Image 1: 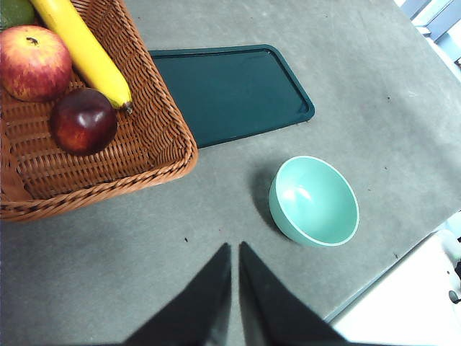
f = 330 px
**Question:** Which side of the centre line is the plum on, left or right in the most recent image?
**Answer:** Left

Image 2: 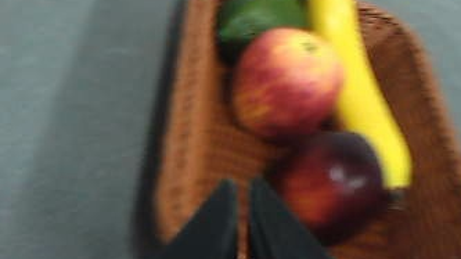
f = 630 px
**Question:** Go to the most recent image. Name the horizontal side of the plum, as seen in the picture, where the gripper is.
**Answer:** Left

